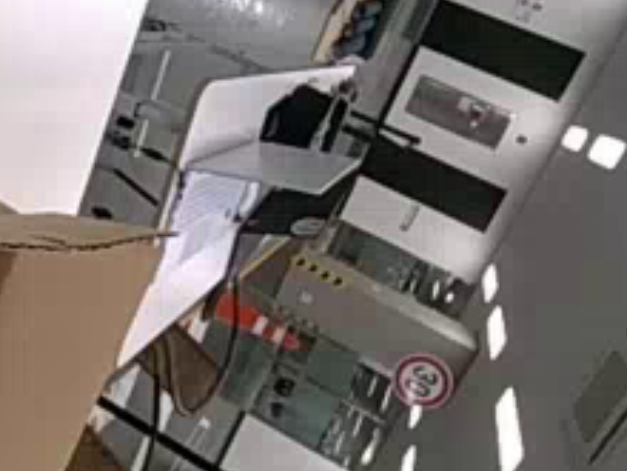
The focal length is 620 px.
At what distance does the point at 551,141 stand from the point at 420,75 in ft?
7.236

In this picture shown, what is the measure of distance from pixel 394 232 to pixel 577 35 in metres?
3.955

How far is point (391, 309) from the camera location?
8.313 metres

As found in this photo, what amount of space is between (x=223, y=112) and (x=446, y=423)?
722.0 centimetres

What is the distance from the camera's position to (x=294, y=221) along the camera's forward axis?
62.63 inches

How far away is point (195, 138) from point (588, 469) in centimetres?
376.0

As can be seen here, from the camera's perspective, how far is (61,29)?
1.352ft

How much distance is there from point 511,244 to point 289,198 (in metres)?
8.221

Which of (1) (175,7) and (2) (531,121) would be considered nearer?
(1) (175,7)

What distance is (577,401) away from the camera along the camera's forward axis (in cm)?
455.0

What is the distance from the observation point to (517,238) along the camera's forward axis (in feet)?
30.292

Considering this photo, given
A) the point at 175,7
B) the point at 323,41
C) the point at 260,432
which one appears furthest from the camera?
the point at 260,432

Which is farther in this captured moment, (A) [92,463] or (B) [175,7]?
(B) [175,7]

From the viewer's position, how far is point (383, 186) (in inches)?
419.82

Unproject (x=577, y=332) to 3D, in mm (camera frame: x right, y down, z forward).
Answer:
(2053, 768, 5187)

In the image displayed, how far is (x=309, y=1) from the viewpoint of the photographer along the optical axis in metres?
3.729

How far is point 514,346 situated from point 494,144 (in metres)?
4.309

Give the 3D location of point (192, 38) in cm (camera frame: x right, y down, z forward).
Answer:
(-40.8, -65.9, 202.6)

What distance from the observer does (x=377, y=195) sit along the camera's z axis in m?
10.710

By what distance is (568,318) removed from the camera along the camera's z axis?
18.274 feet

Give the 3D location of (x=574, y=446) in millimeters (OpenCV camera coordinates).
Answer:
(1676, 1378, 4271)

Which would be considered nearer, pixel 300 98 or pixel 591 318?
pixel 300 98

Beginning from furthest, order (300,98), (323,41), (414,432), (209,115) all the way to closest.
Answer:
1. (414,432)
2. (323,41)
3. (300,98)
4. (209,115)
